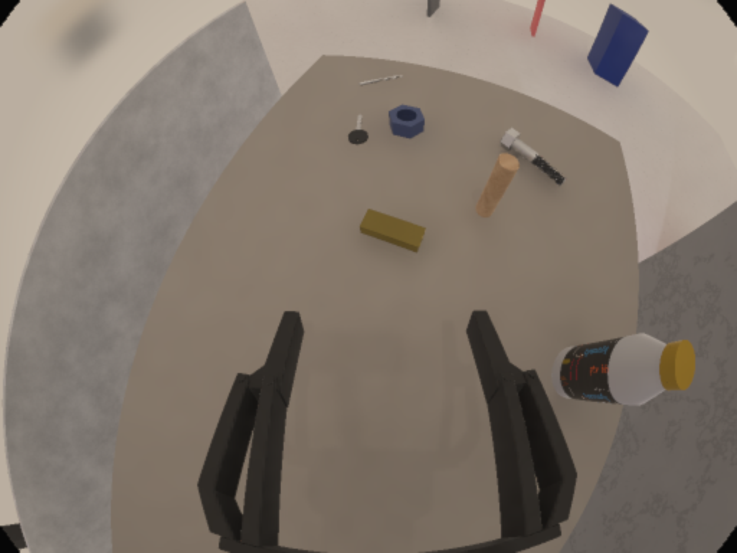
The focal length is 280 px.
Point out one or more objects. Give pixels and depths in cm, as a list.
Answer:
- block [392, 229]: 24.7 cm
- bolt [528, 154]: 26.1 cm
- bottle [624, 369]: 11.6 cm
- cylinder [497, 185]: 20.7 cm
- nut [406, 127]: 28.1 cm
- key [359, 133]: 30.2 cm

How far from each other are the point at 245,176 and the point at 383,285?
21.8 cm

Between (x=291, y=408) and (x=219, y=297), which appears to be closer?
(x=291, y=408)

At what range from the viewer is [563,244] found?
0.243m

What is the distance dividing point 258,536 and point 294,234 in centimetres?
25.1

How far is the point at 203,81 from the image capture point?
32.4 cm

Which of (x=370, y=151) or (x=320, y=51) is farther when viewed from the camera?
(x=320, y=51)

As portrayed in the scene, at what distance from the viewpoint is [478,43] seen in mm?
1625

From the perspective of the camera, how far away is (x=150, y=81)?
235 mm

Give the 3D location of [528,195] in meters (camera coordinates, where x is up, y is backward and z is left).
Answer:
(0.091, -0.263, -0.179)

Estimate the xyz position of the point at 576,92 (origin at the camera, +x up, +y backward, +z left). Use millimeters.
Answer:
(1453, -1399, -1646)

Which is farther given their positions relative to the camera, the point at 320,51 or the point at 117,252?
the point at 320,51

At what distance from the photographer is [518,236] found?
249 millimetres

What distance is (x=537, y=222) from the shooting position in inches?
9.94

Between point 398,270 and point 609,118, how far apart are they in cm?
245.2

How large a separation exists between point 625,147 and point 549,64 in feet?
3.331

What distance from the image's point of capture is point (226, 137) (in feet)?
1.442

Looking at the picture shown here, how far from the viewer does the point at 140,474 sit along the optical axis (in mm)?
195
